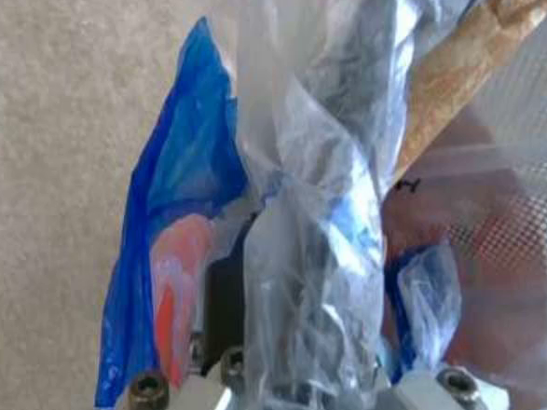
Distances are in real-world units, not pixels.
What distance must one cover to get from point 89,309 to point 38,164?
114mm

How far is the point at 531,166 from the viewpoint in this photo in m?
0.247

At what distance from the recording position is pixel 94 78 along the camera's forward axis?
0.458 m

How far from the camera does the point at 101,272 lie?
1.365 feet

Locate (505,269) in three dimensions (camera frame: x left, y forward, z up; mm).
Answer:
(-128, 265, -28)

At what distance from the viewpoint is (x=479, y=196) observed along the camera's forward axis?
25.7 cm

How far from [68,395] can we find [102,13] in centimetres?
29.4

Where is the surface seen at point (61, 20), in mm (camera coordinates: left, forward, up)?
(214, 451, 140)

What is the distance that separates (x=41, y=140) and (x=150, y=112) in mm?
112

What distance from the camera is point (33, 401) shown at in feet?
1.186

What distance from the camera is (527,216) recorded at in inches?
10.23

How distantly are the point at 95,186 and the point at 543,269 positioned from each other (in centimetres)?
36.7

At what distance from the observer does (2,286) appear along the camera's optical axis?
0.371 metres

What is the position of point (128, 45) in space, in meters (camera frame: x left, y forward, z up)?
(0.156, 0.484, 0.128)

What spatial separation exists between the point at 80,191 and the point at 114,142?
0.053m

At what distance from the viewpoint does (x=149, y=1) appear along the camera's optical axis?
1.664ft

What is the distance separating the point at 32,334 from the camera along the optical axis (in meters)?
0.374
